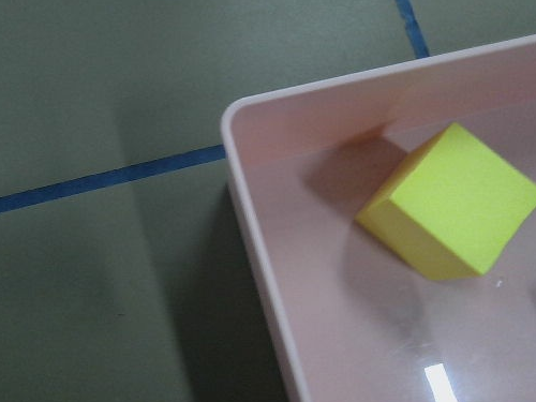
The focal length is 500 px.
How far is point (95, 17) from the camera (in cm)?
34.6
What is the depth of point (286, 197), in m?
0.328
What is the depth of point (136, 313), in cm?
31.7
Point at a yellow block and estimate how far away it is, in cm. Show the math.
Position in the image: (452, 205)
Edges: (407, 262), (493, 152)
Span in pixels = sqrt((493 - 407)^2 + (262 - 152)^2) = 140 px
Actual span ≈ 8.2 cm
Depth = focal length * actual span / span in pixels = 500 * 8.2 / 140 = 29.3 cm
